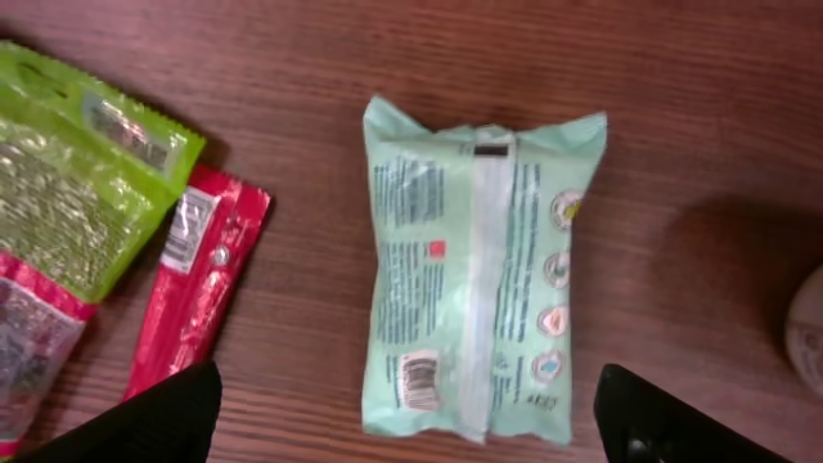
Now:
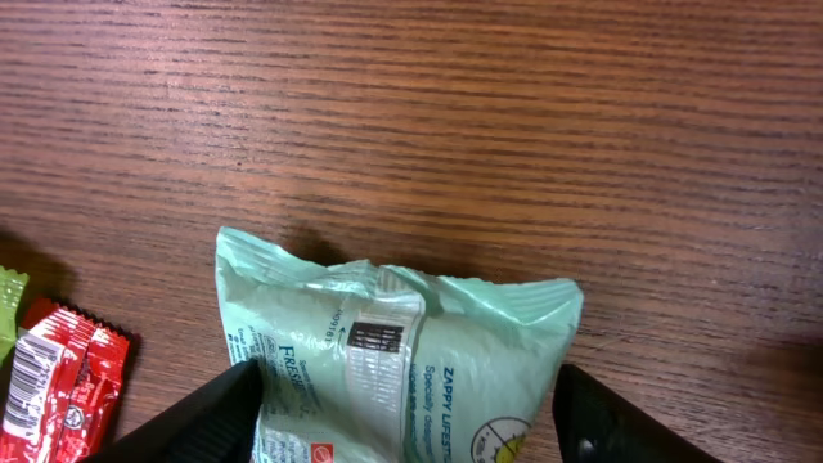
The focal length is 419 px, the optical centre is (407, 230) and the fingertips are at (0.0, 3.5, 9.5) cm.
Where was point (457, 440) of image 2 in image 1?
[542, 205]
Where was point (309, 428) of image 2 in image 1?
[428, 231]
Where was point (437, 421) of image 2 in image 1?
[530, 196]
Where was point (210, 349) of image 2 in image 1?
[329, 206]
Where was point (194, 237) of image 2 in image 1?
[329, 120]
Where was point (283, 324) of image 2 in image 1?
[424, 151]
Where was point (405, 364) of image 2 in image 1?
[512, 164]
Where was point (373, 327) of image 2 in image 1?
[488, 147]
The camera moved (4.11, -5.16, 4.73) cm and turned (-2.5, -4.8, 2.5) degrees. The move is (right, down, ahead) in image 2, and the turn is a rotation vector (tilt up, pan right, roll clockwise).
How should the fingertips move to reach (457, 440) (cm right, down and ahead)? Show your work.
Same point in image 1: (542, 205)
Lens distortion: small
Corrected for the turn = (542, 205) rotated by (2.5, 4.8, -2.5) degrees = (581, 179)
Shift in y = 179 - 440 = -261 px
Pixels from centre = 179 - 230 = -51 px
Depth = (focal length × move down - pixels from centre × move ahead) / shift = (419 × (-5.16) - (-51) × 4.73) / (-261) = (-2162.04 - (-241.23)) / (-261) = -1920.81 / (-261) = 7.4 cm
Right of the camera = (x - centre x) × depth / focal length = (457 - 407) × 7.4 / 419 = 0.9 cm
Down from the camera = (y - centre y) × depth / focal length = (440 - 230) × 7.4 / 419 = 3.7 cm
From the fingertips = (right, down, depth) - fingertips = (0.9, 3.7, 7.4) - (0.0, 3.5, 9.5) = (0.9, 0.2, -2.1) cm
Would closing now pinch that exact spot? yes
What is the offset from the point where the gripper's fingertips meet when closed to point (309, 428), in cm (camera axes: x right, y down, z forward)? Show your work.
Same point in image 1: (428, 231)
Lens distortion: small
Corrected for the turn = (428, 231) rotated by (2.5, 4.8, -2.5) degrees = (463, 211)
Shift in y = 211 - 428 = -217 px
Pixels from centre = 211 - 230 = -19 px
Depth = (focal length × move down - pixels from centre × move ahead) / shift = (419 × (-5.16) - (-19) × 4.73) / (-217) = (-2162.04 - (-89.87)) / (-217) = -2072.17 / (-217) = 9.5 cm
Right of the camera = (x - centre x) × depth / focal length = (309 - 407) × 9.5 / 419 = -2.2 cm
Down from the camera = (y - centre y) × depth / focal length = (428 - 230) × 9.5 / 419 = 4.5 cm
From the fingertips = (right, down, depth) - fingertips = (-2.2, 4.5, 9.5) - (0.0, 3.5, 9.5) = (-2.2, 1.0, 0.0) cm
Would closing now pinch that exact spot? maybe
